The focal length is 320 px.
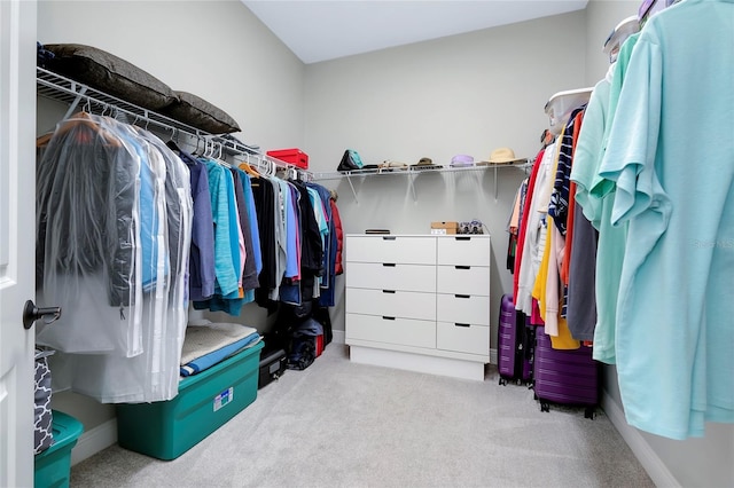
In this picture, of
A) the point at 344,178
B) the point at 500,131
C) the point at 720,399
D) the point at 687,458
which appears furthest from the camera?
the point at 344,178

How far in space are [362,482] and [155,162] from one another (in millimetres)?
1553

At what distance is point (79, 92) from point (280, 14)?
1889 mm

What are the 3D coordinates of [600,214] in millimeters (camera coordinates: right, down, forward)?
(621, -78, 844)

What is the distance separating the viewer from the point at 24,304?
652 mm

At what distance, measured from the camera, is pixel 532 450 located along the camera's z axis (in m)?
1.54

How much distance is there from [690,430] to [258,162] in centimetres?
259

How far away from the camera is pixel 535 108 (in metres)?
2.61

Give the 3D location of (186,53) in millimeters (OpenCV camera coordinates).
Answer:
(-1143, -1209, 2008)

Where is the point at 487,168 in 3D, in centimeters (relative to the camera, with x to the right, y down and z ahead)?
(104, -64, 271)

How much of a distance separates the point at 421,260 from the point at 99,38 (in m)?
2.26

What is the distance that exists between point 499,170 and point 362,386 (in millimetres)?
2050

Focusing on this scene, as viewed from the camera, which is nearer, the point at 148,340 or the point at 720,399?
the point at 720,399

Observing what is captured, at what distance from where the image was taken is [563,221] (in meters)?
1.15

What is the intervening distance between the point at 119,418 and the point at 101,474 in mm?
243

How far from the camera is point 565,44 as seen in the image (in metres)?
2.53

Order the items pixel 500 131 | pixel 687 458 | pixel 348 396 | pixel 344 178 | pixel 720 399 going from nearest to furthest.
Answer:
pixel 720 399, pixel 687 458, pixel 348 396, pixel 500 131, pixel 344 178

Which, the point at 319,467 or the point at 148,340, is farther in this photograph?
the point at 319,467

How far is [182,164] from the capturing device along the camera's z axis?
4.46ft

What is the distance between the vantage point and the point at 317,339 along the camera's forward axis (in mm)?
2797

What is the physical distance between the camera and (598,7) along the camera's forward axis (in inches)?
86.3

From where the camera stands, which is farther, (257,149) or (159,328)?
(257,149)

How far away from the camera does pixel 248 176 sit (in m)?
1.86
